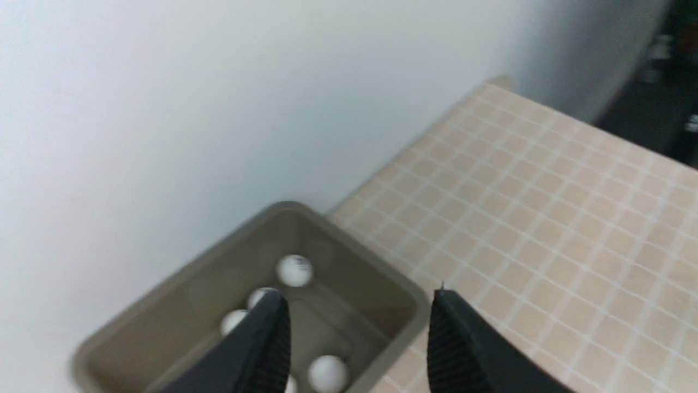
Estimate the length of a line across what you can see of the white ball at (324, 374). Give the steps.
Actual size ≈ 4.4 cm
Edge pixels: (308, 374), (348, 374)
Size in pixels = 348 − 308 = 40 px
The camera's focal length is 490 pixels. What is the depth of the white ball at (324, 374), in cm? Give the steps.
Depth = focal length × actual size ÷ size in pixels = 490 × 4.4 ÷ 40 = 53.9 cm
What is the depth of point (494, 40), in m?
0.839
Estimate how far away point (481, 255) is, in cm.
65.6
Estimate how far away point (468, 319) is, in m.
0.098
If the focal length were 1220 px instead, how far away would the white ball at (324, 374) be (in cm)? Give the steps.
Depth = focal length × actual size ÷ size in pixels = 1220 × 4.4 ÷ 40 = 134.2 cm
